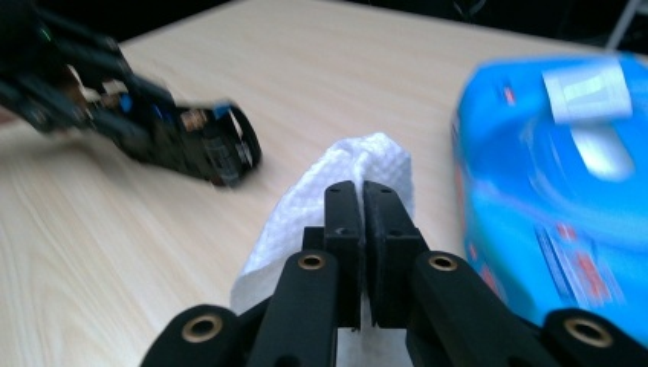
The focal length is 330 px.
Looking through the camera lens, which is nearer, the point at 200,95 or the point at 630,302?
the point at 630,302

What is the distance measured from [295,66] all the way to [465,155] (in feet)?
0.898

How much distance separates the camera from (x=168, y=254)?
0.231 meters

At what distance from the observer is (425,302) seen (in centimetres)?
6.2

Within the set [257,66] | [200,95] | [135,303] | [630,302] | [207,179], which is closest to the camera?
[630,302]

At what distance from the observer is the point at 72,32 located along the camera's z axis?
25.8 centimetres

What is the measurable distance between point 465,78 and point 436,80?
0.030m

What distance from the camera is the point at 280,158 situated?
292 millimetres

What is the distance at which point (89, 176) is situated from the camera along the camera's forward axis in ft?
0.993

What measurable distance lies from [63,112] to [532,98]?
319 mm

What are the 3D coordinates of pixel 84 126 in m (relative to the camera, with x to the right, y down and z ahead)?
(-0.175, -0.042, 0.241)

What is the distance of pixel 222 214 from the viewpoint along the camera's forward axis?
0.252 meters

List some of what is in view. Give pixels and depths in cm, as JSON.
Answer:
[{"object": "wipe", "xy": [312, 199], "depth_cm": 12.0}]

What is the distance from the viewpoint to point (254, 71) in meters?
0.420

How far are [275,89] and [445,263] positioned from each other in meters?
0.345

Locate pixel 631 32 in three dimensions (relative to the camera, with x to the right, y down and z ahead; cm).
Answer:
(102.1, -49.8, 109.7)

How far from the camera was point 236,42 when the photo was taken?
496mm
